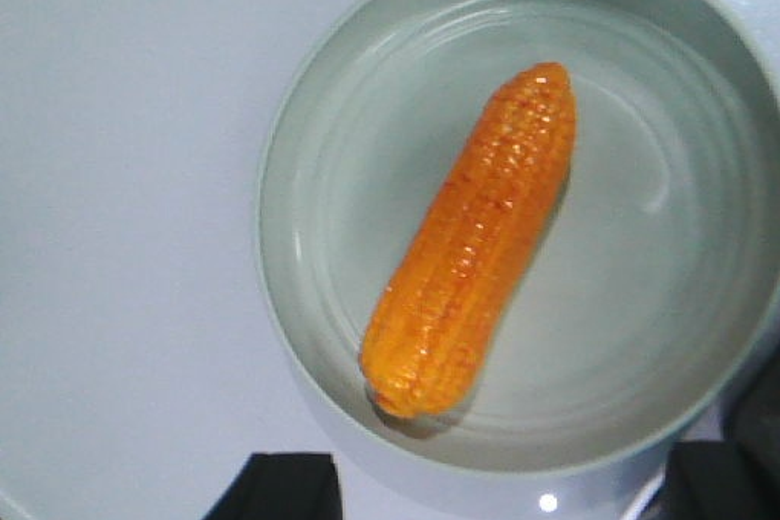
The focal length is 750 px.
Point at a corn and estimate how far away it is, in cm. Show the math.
Position in the image: (455, 279)
Edges: (392, 415), (553, 64)
Apparent span = sqrt((553 - 392)^2 + (415 - 64)^2) = 386 px
Physical span ≈ 13.3 cm
Distance = focal length * physical span / apparent span = 750 * 13.3 / 386 = 25.8 cm
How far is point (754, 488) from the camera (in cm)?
9.5
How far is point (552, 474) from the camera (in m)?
0.257
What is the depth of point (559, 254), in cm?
28.6
